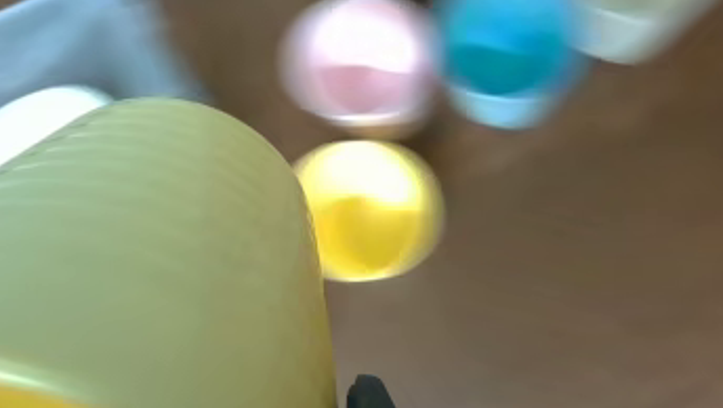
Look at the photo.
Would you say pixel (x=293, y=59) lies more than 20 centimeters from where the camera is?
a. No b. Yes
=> b. Yes
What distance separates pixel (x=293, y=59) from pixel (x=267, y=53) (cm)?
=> 2.0 centimeters
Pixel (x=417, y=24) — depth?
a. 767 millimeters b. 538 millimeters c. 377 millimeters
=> c. 377 millimeters
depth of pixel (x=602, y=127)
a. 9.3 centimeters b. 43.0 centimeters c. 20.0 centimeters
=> b. 43.0 centimeters
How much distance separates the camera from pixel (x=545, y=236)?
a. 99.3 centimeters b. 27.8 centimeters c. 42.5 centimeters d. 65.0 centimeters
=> c. 42.5 centimeters
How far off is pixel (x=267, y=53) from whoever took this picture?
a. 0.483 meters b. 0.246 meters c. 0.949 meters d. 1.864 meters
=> a. 0.483 meters
